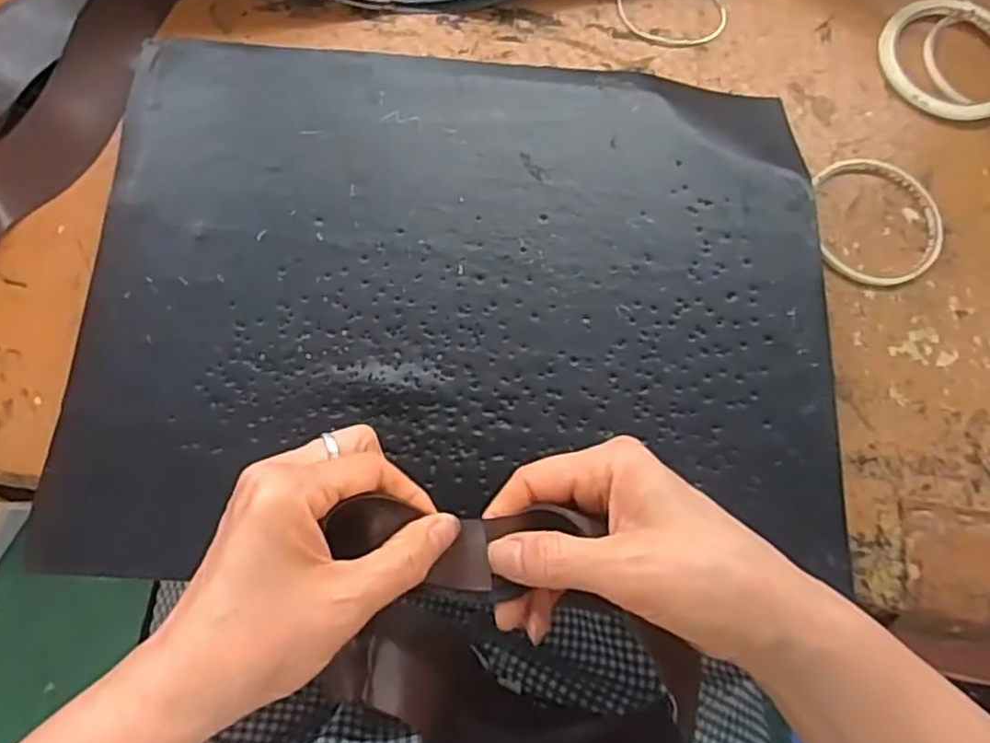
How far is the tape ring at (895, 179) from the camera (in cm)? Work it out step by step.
Opposite edges: (820, 241), (944, 241)
Physical size ≈ 7.8 cm
Size in pixels = 944 - 820 = 124 px
Focal length ≈ 710 px
Depth = focal length · physical size / size in pixels = 710 · 7.8 / 124 = 44.7 cm
